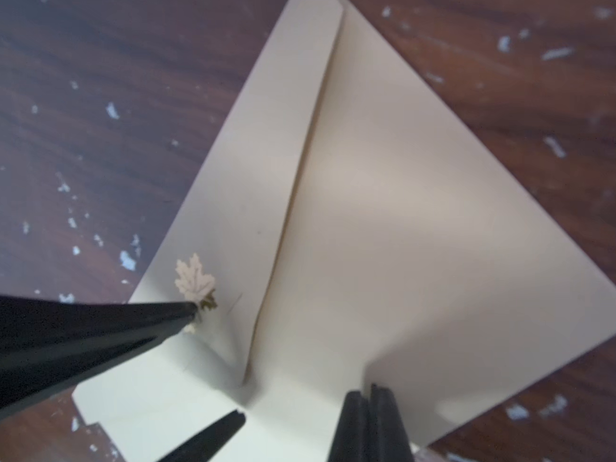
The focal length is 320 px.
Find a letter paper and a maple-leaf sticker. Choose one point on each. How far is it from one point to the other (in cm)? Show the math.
Letter paper: pixel (283, 458), depth ≈ 11.9 cm
Maple-leaf sticker: pixel (194, 283), depth ≈ 12.6 cm
Offset across the image ≈ 7.0 cm
Depth offset = 12.6 - 11.9 = 0.7 cm
Total distance = √(offset across the image² + depth offset²) = √(7.0² + 0.7²) = 7.0 cm
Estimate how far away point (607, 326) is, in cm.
7.8
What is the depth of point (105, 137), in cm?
13.5
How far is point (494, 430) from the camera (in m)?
0.091
